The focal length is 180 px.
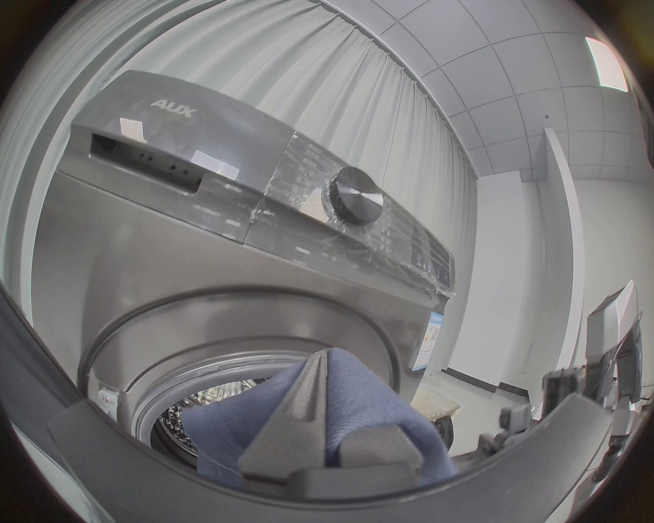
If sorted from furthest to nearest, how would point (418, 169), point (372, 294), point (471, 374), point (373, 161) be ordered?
1. point (471, 374)
2. point (418, 169)
3. point (373, 161)
4. point (372, 294)

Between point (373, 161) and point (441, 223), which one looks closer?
point (373, 161)

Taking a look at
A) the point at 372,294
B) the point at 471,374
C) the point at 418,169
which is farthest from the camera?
the point at 471,374

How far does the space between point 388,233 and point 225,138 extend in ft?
0.614

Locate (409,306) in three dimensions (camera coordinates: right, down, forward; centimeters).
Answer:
(12.0, 6.7, 23.5)

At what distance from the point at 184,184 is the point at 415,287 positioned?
285 mm

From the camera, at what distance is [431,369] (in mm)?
1593

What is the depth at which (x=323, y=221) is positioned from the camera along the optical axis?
0.150m

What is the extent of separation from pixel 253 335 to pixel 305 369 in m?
0.094

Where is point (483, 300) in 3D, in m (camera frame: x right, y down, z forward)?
(1.994, 0.513, 1.737)

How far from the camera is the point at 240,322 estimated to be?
0.138 metres

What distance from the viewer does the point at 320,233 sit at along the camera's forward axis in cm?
15.5

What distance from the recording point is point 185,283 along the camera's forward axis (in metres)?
0.108

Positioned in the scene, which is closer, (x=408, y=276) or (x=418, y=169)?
(x=408, y=276)

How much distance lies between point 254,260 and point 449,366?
2719 mm

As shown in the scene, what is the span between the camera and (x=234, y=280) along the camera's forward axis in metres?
0.126

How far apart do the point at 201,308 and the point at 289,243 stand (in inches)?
3.53

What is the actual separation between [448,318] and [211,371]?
6.912 feet

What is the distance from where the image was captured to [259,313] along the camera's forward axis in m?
0.145

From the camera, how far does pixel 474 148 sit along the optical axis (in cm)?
180.0

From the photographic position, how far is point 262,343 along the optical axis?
0.487 ft

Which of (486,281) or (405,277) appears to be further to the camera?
(486,281)

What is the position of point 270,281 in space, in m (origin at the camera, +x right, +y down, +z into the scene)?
(-0.044, 0.017, 0.140)
